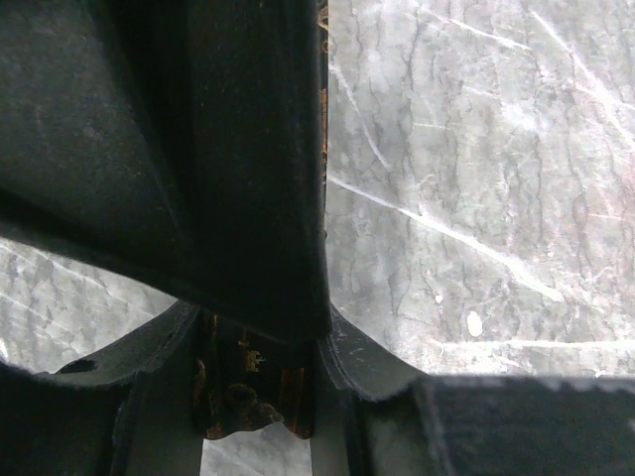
The spot at pixel (143, 301) appears at a camera distance of 14.9 cm.
Of the spot at pixel (476, 215) and the spot at pixel (316, 300), the one with the larger depth is the spot at pixel (476, 215).
Measured from the camera, the spot at pixel (505, 107) is 16.6 cm away.
